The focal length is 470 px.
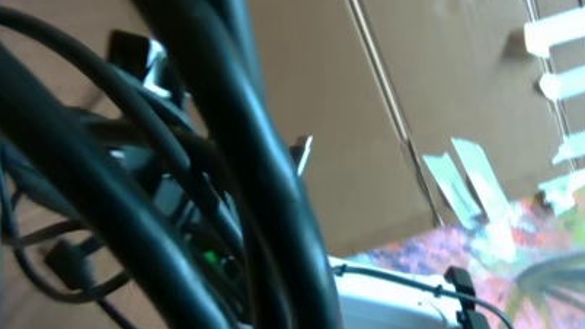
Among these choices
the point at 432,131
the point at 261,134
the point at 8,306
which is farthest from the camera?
the point at 432,131

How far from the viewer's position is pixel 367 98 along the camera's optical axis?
3.197 ft

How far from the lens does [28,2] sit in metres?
0.69

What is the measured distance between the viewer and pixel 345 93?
976mm

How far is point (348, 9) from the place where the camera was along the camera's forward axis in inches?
36.51

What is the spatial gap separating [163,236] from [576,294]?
1.30 meters

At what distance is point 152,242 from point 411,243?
3.587ft

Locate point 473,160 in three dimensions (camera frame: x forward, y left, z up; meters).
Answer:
(1.001, -0.390, 0.008)

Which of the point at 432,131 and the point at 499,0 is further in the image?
the point at 432,131

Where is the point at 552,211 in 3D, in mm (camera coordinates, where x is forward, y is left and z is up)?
(1038, -589, -107)

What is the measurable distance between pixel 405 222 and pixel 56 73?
73.5cm

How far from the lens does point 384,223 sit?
1051 mm

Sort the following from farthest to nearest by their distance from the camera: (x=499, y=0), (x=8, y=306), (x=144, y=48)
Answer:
(x=499, y=0) > (x=8, y=306) > (x=144, y=48)

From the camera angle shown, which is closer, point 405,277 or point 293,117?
point 405,277

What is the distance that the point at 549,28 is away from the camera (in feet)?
2.98

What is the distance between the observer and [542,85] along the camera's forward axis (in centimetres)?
94.0

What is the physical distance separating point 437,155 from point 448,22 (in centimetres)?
26.9

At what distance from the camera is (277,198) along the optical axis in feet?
0.21

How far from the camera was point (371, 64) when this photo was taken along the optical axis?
0.95 meters

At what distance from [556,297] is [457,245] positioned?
11.58 inches

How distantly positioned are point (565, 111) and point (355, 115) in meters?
0.43

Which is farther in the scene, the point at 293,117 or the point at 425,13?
the point at 293,117

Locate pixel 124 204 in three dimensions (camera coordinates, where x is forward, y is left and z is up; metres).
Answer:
(0.061, 0.021, -0.005)
